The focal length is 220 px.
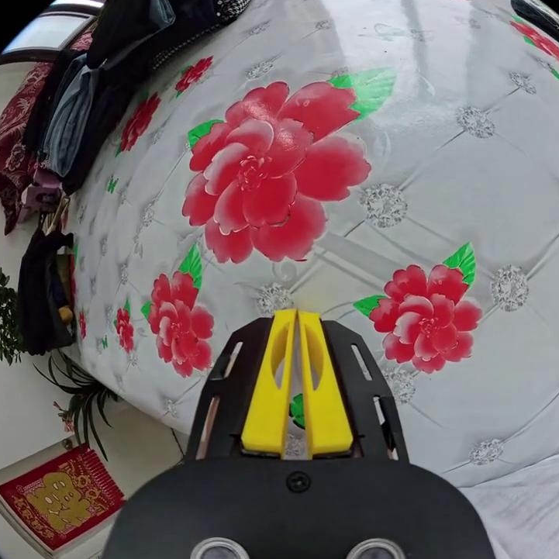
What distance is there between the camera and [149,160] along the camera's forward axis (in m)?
0.313

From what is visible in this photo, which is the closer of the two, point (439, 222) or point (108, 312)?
point (439, 222)

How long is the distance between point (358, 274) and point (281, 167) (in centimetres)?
12.3

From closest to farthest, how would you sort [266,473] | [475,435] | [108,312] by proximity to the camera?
[266,473]
[475,435]
[108,312]

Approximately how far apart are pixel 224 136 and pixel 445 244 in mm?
258

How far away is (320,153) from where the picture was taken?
179 millimetres

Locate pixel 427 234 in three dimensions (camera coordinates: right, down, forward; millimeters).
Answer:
(111, -38, 140)

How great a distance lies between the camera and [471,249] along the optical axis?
0.124 meters

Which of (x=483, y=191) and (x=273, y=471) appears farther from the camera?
(x=483, y=191)

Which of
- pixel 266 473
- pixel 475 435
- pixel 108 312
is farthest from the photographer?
pixel 108 312

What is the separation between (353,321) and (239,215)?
0.151 m

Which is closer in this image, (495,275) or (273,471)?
(273,471)

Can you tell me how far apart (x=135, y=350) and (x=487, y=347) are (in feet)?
1.589

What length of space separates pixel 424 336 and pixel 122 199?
20.33 inches

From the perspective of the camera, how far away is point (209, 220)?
23.8 cm

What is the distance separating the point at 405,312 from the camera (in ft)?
0.484

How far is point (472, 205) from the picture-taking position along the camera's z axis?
0.122 metres

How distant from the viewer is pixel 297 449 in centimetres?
18.2

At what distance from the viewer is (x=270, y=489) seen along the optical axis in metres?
0.037

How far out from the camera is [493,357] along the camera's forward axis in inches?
4.35

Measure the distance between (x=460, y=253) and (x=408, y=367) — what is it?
0.099 m

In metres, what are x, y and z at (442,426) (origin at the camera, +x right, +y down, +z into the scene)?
(0.140, 0.124, 0.124)

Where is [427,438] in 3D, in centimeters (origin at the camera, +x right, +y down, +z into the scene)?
(13.0, 13.8, 12.8)
